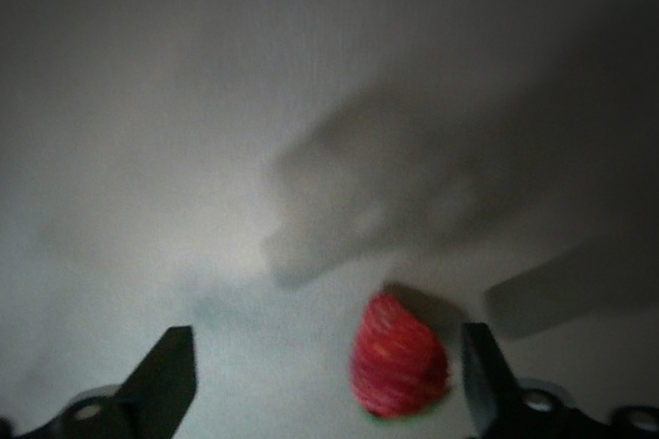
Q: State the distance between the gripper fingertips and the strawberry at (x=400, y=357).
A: 1.0 inches.
